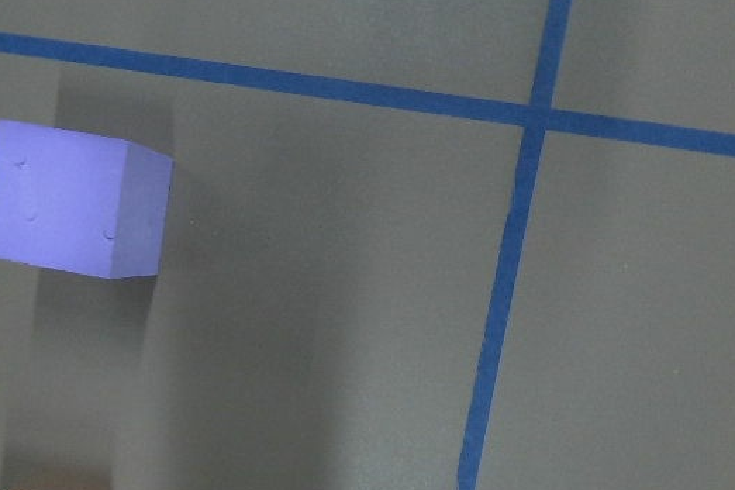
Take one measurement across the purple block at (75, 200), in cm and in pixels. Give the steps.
Real size ≈ 5.9 cm
Edge pixels: (64, 269), (87, 135)
Size in pixels = √((87 - 64)² + (269 - 135)²) = 136 px
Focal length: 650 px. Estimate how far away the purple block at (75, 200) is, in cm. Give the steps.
Depth = focal length · real size / size in pixels = 650 · 5.9 / 136 = 28.2 cm
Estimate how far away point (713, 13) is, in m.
0.296
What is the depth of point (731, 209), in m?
0.301
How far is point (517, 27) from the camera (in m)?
0.307
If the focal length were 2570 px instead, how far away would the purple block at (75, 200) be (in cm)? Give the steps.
Depth = focal length · real size / size in pixels = 2570 · 5.9 / 136 = 111.5 cm
